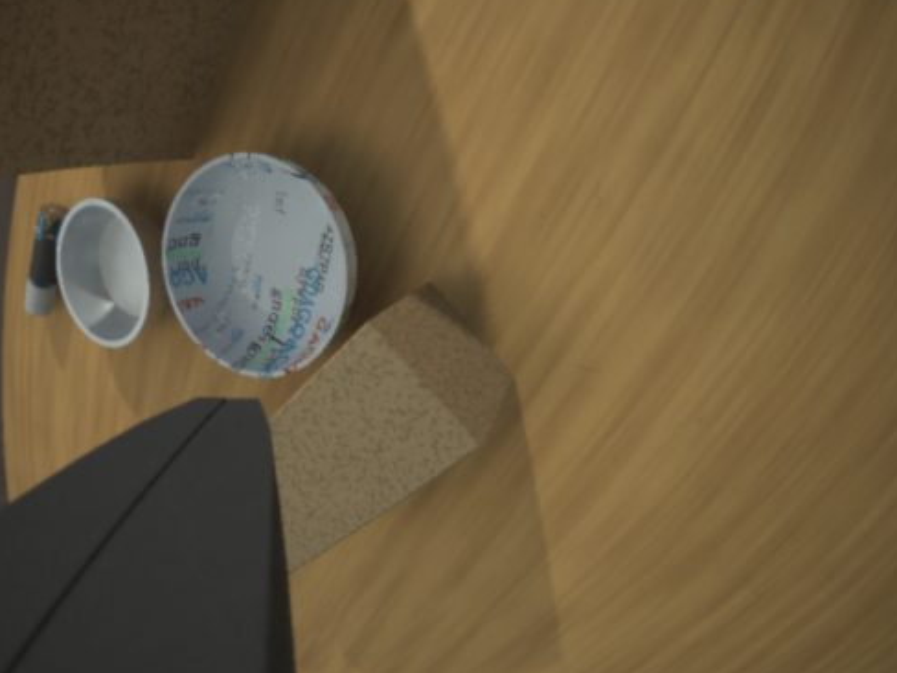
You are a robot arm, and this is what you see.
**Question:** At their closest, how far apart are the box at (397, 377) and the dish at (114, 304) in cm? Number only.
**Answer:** 7

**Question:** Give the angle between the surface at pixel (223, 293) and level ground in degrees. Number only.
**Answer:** 39

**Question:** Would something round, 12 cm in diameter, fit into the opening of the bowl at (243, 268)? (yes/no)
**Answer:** No

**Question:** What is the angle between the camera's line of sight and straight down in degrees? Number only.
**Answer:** 23

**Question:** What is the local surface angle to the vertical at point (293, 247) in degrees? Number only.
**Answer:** 90

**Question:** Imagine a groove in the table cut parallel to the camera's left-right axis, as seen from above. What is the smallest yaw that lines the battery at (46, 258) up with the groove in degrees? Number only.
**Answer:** 58

